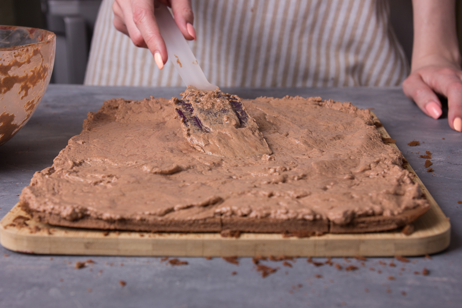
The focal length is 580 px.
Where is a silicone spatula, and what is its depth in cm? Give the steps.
Position in the image: (180, 50)
Edge pixels: (156, 1), (205, 90)
Apparent size = √((205 − 156)² + (90 − 1)²) = 102 px
Actual size ≈ 10.0 cm
Distance = focal length × actual size ÷ apparent size = 580 × 10.0 ÷ 102 = 56.9 cm
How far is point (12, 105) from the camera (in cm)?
47.9
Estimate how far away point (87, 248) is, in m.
0.391
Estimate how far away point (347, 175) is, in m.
0.435
